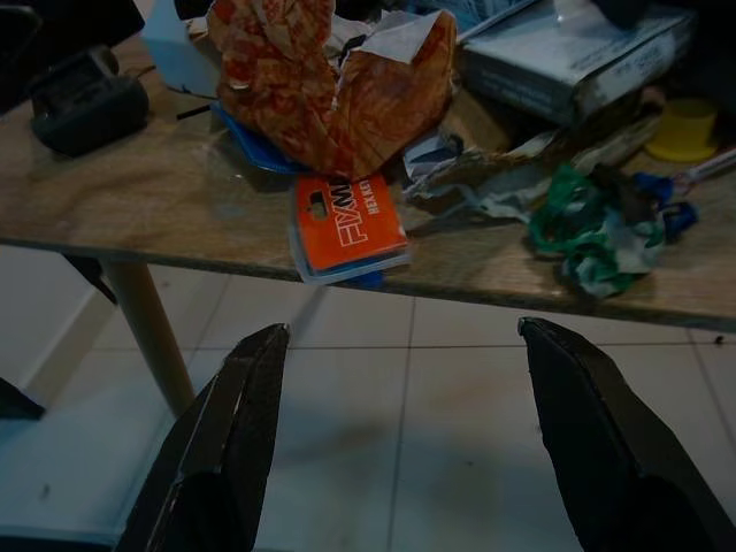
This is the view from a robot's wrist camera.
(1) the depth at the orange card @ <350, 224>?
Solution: Roughly 224 millimeters.
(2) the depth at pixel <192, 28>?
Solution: Roughly 360 millimeters.
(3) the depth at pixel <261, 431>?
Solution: Roughly 87 millimeters.
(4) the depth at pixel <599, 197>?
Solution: Roughly 171 millimeters.
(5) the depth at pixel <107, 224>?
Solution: Roughly 298 millimeters.
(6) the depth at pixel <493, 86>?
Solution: Roughly 212 millimeters.
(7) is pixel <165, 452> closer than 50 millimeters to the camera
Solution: No.
